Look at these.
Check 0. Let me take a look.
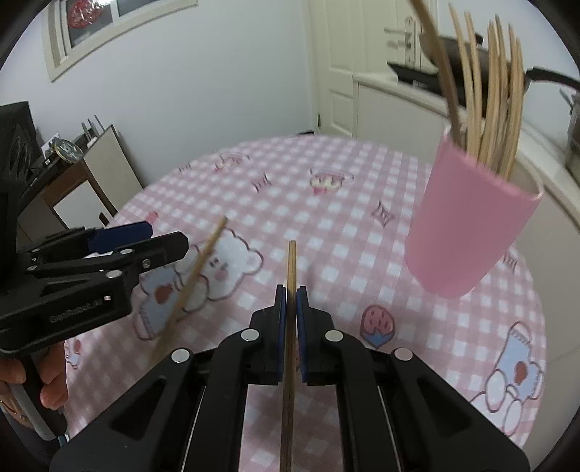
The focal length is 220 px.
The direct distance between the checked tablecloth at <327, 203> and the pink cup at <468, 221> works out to six inches.
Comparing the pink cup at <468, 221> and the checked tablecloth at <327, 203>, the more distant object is the checked tablecloth.
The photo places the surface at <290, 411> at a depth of three inches.
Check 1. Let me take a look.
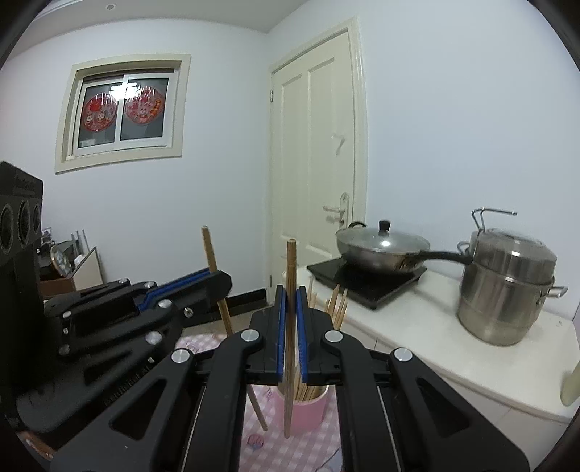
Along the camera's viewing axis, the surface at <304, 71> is forty-seven inches out.
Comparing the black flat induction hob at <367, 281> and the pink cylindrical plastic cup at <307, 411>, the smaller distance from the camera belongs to the pink cylindrical plastic cup.
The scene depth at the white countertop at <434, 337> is fifteen inches.
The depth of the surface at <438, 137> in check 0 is thirteen inches.
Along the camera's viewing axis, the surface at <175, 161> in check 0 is fifty-four inches out.
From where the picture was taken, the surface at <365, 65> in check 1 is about thirty-three inches away.
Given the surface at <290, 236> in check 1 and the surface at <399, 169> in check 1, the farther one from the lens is the surface at <290, 236> in check 1.
